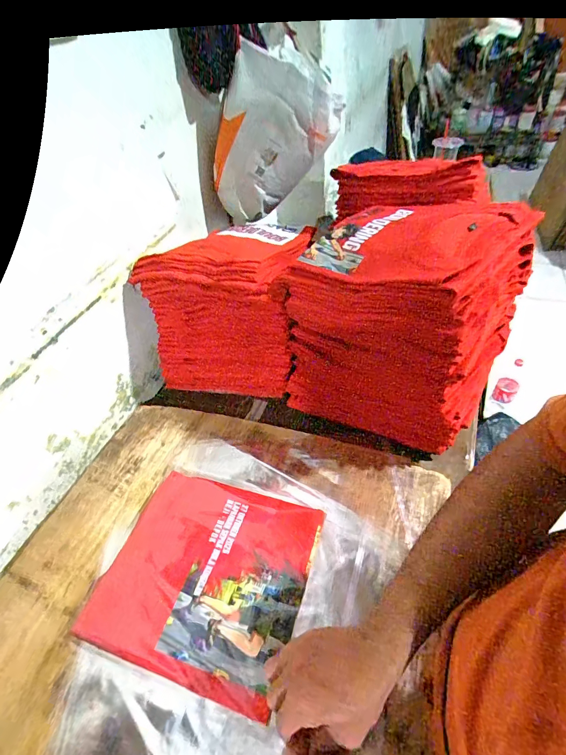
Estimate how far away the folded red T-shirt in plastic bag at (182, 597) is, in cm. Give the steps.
Edges: (236, 486), (180, 686)
Actual size ≈ 28.2 cm
Size in pixels = √((236 - 180)² + (686 - 486)²) = 208 px
Focal length ≈ 380 px
Depth = focal length · actual size / size in pixels = 380 · 28.2 / 208 = 51.5 cm
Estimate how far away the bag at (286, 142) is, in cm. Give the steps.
Edges: (288, 38), (248, 222)
Actual size ≈ 39.2 cm
Size in pixels = √((288 - 248)² + (222 - 38)²) = 188 px
Depth = focal length · actual size / size in pixels = 380 · 39.2 / 188 = 79.2 cm
